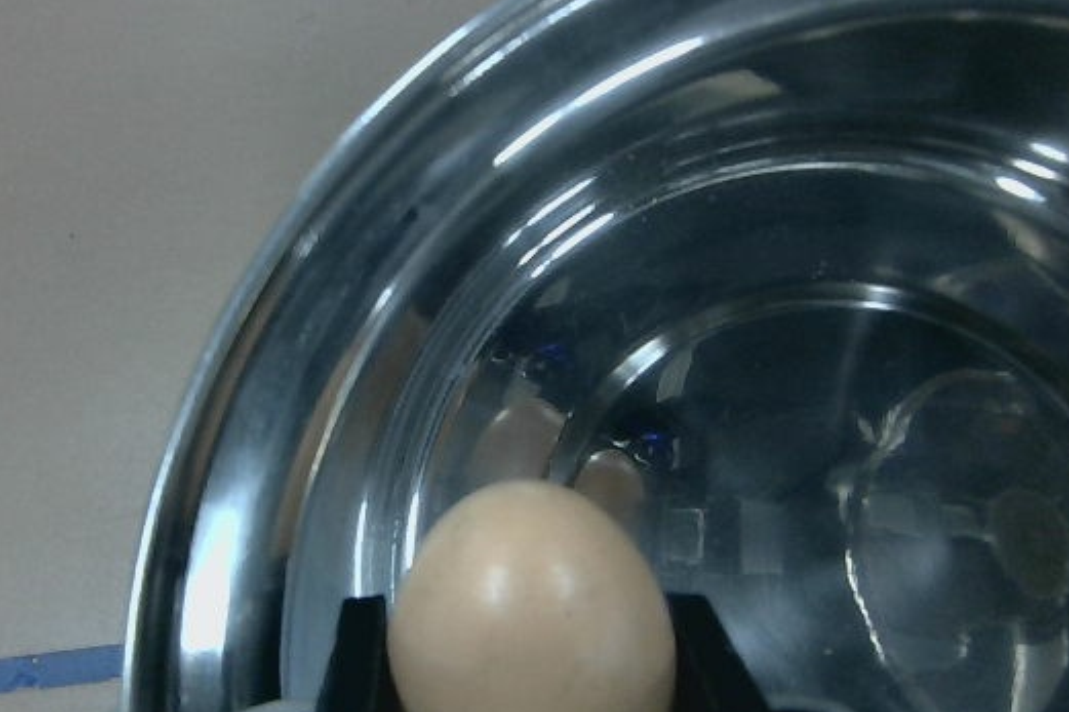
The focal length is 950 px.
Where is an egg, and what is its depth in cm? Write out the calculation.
Position in the image: (532, 645)
Edges: (388, 642), (674, 642)
Span in the image = 674 - 388 = 286 px
Physical span ~ 4.0 cm
Distance from the camera = focal length * physical span / span in the image = 950 * 4.0 / 286 = 13.3 cm
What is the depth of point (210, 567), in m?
0.150
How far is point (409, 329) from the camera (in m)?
0.194
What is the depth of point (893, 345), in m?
0.223
